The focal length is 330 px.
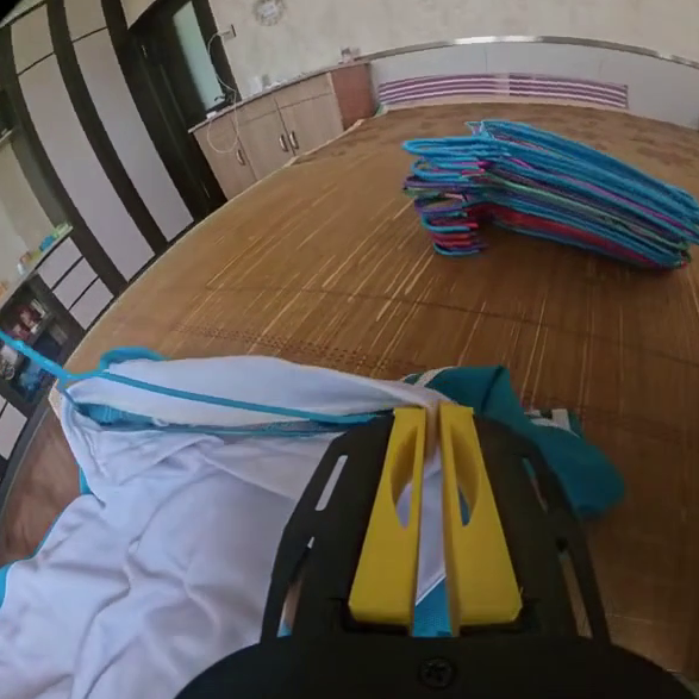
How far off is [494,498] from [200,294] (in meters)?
0.643

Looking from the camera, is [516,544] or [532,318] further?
[532,318]

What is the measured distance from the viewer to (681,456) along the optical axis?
0.163m

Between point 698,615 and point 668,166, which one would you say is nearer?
point 698,615

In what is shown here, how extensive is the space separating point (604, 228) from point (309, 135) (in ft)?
6.142

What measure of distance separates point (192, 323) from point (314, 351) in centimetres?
28.5

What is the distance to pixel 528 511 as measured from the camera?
6.5 cm

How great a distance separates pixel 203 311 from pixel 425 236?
14.93 inches

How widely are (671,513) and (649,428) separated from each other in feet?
0.251

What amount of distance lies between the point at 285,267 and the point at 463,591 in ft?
1.816

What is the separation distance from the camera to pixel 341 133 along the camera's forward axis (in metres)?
1.656

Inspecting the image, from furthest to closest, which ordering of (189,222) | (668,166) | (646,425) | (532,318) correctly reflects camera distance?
1. (189,222)
2. (668,166)
3. (532,318)
4. (646,425)

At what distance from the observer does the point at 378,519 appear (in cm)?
7.2

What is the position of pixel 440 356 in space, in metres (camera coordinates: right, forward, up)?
(0.086, 0.313, -0.006)

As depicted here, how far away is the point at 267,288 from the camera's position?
1.724 ft

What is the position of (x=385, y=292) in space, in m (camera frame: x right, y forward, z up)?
(0.042, 0.414, 0.071)

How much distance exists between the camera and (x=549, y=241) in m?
0.404

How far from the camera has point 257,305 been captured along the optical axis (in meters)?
0.498

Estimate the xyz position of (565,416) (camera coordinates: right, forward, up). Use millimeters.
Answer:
(169, 221, -49)

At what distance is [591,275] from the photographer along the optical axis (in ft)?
1.097

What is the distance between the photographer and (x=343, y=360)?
35.2cm

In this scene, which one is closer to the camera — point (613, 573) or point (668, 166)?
point (613, 573)

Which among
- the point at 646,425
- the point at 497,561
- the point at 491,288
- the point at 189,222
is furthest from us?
the point at 189,222
